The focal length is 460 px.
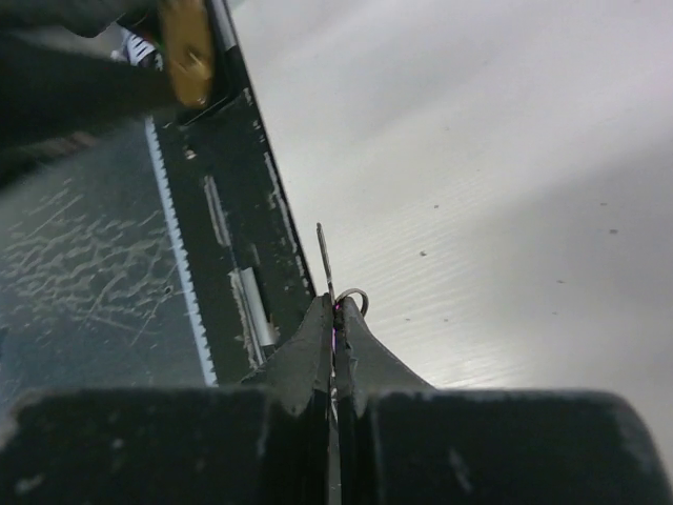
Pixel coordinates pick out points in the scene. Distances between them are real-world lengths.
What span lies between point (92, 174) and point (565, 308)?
48.6 centimetres

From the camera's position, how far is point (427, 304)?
1.085 feet

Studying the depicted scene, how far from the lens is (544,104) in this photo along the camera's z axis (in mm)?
307

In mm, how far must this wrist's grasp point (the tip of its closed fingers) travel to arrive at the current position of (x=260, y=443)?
115

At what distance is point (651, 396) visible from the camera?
26.6 centimetres

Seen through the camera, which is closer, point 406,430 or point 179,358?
point 406,430

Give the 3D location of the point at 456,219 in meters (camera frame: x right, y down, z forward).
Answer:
(0.087, -0.024, 0.327)

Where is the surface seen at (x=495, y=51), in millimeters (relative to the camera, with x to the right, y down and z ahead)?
(115, -145, 325)

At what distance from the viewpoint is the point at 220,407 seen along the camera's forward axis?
0.033 metres

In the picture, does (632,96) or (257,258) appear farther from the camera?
(257,258)

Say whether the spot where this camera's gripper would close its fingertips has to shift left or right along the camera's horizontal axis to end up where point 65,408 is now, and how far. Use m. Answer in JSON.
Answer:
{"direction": "left", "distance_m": 0.019}

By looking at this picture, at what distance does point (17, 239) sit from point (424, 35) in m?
0.527

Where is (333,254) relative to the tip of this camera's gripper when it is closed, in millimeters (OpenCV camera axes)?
(-1, -16, 219)

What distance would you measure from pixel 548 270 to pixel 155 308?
0.352 meters

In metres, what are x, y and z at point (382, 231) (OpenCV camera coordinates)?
(0.035, -0.016, 0.351)

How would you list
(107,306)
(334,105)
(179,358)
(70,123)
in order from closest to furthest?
(70,123) → (334,105) → (179,358) → (107,306)

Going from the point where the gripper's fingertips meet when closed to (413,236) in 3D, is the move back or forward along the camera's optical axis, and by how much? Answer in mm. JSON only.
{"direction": "forward", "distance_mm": 190}

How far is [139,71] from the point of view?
158mm

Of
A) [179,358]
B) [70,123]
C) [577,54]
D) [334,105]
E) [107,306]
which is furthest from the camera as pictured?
[107,306]

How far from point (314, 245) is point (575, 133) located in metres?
0.206

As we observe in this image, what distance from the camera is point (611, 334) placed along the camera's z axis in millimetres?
278

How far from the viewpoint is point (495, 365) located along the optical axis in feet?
1.006

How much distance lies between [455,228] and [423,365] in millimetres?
101

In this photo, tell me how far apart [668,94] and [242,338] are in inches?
13.98

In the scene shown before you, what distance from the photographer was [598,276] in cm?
28.4

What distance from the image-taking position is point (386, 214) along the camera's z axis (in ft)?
1.150

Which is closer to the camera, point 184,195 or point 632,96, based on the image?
point 632,96
